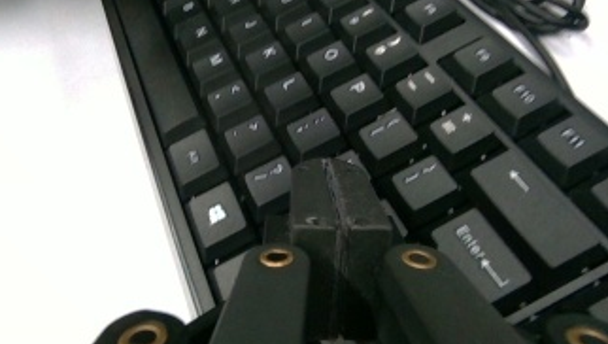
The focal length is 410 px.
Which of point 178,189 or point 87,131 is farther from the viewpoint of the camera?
point 87,131

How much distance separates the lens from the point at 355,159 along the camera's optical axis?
12.8cm

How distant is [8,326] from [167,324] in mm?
117

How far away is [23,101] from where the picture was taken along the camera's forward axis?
19.0cm

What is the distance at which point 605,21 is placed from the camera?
0.531 ft

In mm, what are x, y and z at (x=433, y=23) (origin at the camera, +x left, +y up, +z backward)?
(-46, 53, -146)

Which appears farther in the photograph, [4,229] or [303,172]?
[4,229]

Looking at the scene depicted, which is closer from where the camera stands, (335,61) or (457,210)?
(457,210)

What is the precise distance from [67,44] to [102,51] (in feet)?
0.086

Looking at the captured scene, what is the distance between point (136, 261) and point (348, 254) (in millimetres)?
96

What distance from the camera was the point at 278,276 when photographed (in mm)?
63

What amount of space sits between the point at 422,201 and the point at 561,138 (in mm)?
43

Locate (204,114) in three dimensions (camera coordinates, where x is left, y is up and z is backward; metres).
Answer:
(0.037, 0.022, -0.151)

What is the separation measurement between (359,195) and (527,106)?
0.244ft

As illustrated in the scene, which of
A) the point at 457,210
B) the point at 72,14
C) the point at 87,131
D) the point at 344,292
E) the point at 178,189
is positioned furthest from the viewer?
the point at 72,14

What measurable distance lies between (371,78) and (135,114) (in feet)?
0.331

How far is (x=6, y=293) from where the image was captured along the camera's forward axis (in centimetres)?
14.2

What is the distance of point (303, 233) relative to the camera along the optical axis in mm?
70

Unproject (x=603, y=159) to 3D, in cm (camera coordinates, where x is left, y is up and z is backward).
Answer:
(-8.0, 0.3, -11.4)

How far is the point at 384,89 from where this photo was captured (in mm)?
141

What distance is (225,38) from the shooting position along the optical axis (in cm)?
16.7

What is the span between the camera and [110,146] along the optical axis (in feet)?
0.548

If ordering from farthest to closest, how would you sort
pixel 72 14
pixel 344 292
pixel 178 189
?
pixel 72 14 > pixel 178 189 > pixel 344 292
